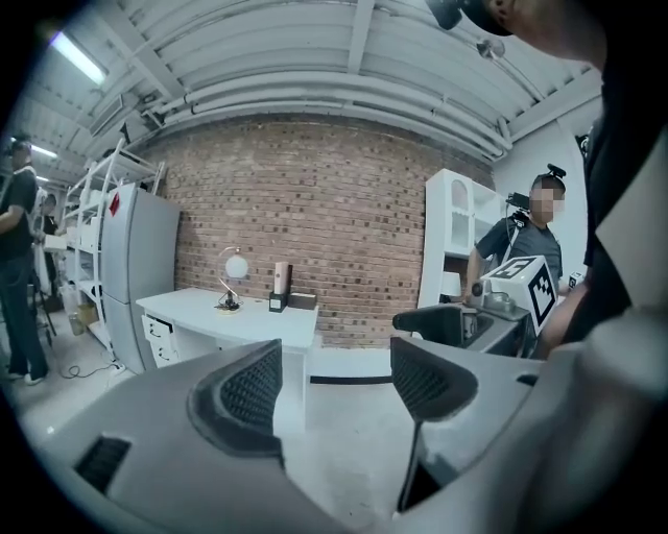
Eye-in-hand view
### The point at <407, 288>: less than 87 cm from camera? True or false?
false

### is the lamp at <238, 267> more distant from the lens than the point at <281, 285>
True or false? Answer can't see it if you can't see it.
false

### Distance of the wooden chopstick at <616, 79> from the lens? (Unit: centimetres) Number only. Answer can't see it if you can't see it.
can't see it

